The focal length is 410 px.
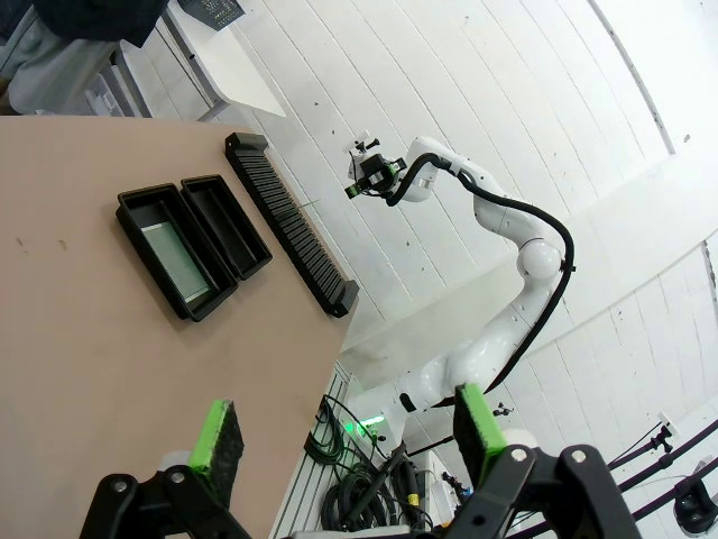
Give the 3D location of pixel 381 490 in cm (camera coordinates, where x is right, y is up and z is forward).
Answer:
(6.3, -55.1, 93.7)

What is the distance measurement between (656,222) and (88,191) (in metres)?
2.260

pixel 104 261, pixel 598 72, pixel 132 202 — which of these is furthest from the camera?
pixel 598 72

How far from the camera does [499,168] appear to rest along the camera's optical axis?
1847 millimetres

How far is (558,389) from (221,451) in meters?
2.350

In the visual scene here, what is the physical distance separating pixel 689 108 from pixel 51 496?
2.639m

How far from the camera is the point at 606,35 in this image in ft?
5.073

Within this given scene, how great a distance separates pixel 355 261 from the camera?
2.078 m

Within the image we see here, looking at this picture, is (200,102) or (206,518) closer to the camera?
(206,518)

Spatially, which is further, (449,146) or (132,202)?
(449,146)

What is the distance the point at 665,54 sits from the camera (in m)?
1.473

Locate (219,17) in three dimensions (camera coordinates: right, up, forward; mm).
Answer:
(-512, 952, 1232)

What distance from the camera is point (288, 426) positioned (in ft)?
1.843

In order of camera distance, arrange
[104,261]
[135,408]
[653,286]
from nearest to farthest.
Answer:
1. [135,408]
2. [104,261]
3. [653,286]

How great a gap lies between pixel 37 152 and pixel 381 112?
174.0cm

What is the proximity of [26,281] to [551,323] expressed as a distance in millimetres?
2125

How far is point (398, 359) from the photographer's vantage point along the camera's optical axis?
211.4 cm

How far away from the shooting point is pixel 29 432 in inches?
9.01

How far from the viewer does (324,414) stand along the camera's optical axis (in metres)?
0.931

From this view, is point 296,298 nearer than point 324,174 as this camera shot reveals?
Yes

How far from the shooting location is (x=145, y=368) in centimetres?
38.5

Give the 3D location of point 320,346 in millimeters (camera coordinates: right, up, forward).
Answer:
(-73, -142, 790)

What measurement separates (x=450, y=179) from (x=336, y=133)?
2.008 ft
